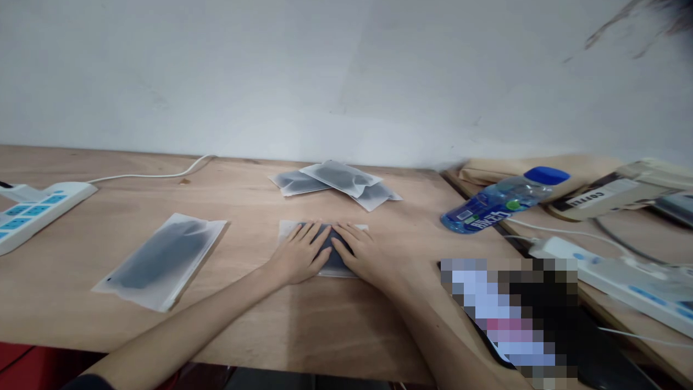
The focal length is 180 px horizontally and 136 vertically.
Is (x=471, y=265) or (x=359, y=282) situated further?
(x=471, y=265)

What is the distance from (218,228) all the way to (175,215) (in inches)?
4.43

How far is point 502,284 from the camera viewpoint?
1.420 feet

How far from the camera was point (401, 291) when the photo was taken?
0.283 metres

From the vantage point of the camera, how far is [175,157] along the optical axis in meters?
0.450

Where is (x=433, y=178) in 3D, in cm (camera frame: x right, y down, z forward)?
(26.0, -7.0, 65.9)

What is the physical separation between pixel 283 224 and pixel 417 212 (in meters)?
0.333

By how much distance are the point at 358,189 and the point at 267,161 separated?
0.341 m

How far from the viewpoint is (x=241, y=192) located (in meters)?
0.415

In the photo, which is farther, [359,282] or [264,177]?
[264,177]

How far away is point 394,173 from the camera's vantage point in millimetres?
628

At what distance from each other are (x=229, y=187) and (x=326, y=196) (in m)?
0.269

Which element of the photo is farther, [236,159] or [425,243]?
[236,159]

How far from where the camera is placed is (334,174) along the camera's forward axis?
465mm

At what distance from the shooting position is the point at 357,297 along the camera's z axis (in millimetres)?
303

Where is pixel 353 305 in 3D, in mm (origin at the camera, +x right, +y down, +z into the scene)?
(7, 225, 293)

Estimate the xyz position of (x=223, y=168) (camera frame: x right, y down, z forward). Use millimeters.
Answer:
(-375, -108, 462)

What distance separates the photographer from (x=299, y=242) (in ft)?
1.033

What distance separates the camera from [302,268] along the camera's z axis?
0.285 meters

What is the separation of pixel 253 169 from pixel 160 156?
0.332 metres

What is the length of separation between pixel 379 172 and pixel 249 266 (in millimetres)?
511
